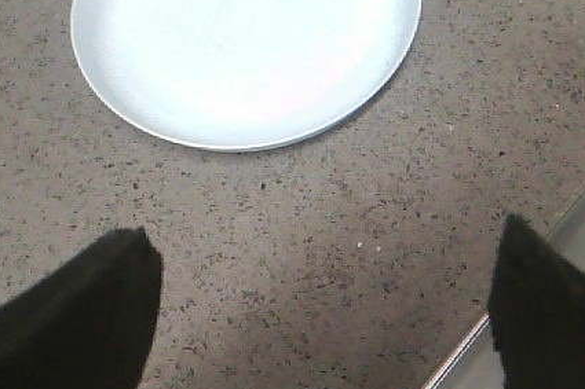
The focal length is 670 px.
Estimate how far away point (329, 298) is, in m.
0.295
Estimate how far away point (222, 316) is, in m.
0.294
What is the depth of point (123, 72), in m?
0.350
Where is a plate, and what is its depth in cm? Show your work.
Location: (247, 8)
Edge pixels: (72, 10), (419, 10)
Span in pixels = 419 - 72 = 347 px
Physical span ≈ 18.2 cm
Distance from the camera = focal length · physical span / span in pixels = 670 · 18.2 / 347 = 35.1 cm
